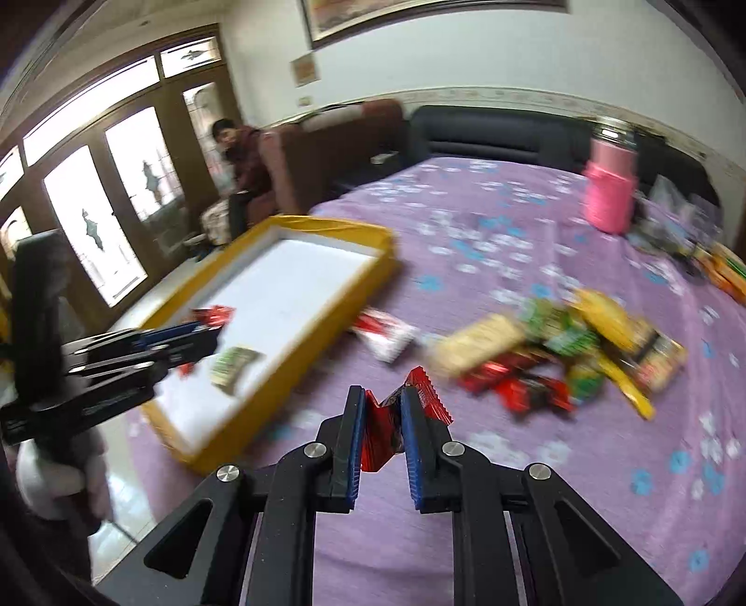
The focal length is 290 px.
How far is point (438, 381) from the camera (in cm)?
22.2
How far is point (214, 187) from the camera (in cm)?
249.8
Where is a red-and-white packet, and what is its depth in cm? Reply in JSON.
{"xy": [387, 333], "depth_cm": 24.4}
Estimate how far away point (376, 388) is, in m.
0.227
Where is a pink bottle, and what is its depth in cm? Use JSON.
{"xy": [608, 191], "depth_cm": 28.8}
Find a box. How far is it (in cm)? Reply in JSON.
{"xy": [368, 279], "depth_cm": 28.8}
